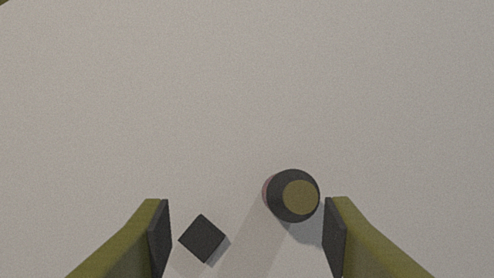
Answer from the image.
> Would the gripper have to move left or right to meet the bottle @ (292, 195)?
right
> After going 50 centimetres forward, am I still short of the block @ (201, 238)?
nope
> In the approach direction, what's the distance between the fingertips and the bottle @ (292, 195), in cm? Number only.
14.6
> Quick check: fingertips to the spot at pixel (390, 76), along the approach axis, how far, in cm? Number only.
35.2
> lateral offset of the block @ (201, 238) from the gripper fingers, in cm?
5.3 left
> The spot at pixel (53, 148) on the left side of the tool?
yep
